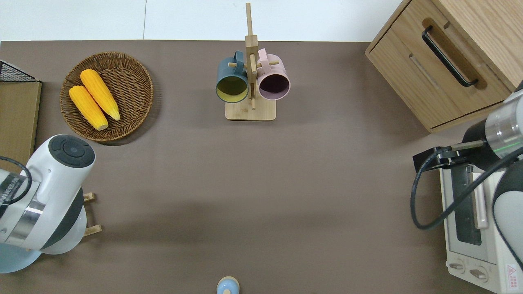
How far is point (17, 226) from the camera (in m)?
0.40
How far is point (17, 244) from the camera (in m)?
0.42
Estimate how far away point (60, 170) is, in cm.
43.9
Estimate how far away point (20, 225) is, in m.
0.40
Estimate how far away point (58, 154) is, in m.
0.44
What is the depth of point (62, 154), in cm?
44.6
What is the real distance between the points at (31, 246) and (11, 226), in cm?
4.4
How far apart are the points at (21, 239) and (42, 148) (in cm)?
13.9
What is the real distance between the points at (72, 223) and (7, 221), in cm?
8.0
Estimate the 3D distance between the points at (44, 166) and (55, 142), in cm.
4.0
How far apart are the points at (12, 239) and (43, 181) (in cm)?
8.8
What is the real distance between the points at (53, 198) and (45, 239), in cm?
6.2
